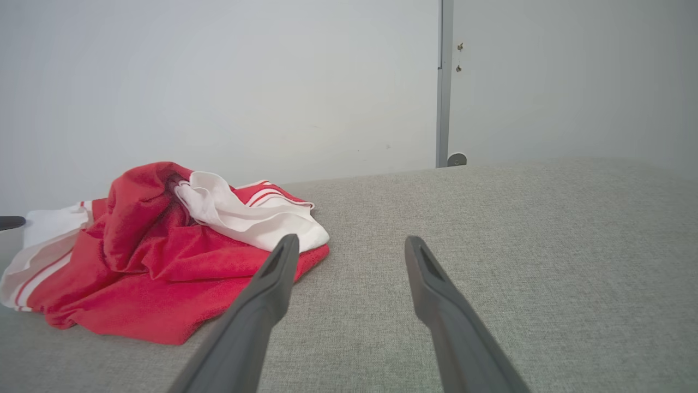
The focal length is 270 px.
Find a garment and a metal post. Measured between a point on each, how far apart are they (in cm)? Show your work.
Garment: at (152, 272), depth ≈ 21.6 cm
Metal post: at (443, 81), depth ≈ 54.8 cm
Difference in the image plane ≈ 45.7 cm
Depth difference = 54.8 − 21.6 = 33.2 cm
Straight-line distance = √(difference in the image plane² + depth difference²) = √(45.7² + 33.2²) = 56.5 cm
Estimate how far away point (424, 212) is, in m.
0.27
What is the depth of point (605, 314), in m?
0.16
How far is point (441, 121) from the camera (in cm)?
58.6
